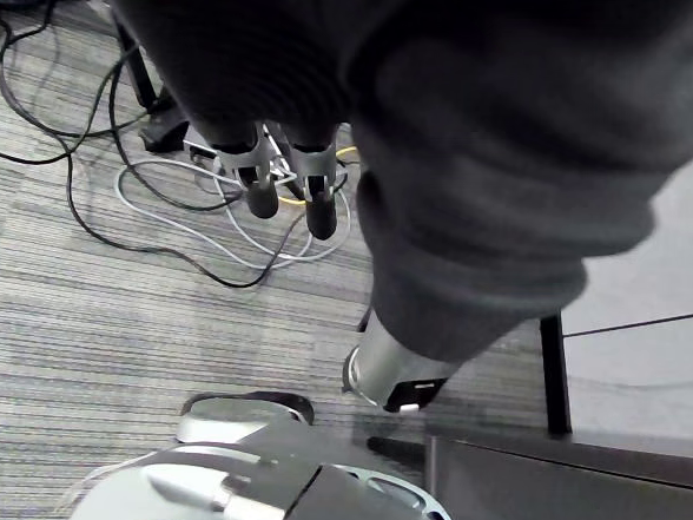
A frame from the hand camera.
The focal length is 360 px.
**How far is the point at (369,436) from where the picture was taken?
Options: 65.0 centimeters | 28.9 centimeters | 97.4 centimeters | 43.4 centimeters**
65.0 centimeters

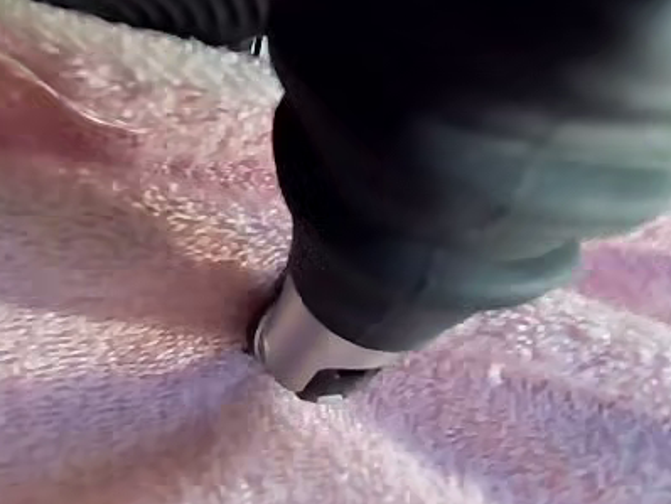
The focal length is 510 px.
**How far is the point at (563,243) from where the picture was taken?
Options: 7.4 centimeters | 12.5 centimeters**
7.4 centimeters

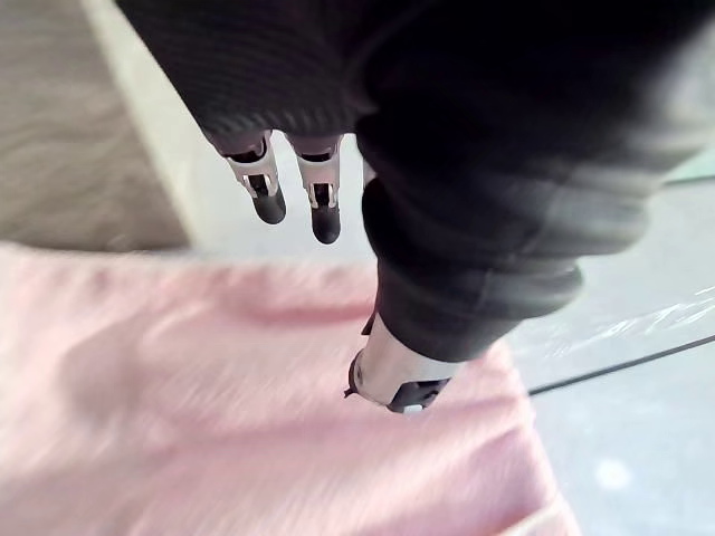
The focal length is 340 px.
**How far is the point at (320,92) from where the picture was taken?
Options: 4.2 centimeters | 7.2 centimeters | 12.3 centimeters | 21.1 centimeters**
7.2 centimeters

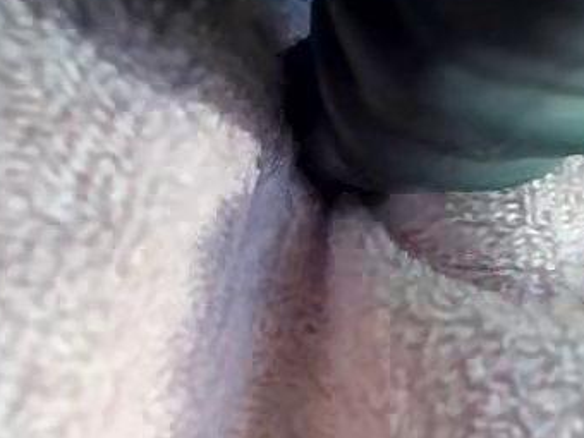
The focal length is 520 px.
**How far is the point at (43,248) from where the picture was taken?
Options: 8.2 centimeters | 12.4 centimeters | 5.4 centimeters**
8.2 centimeters

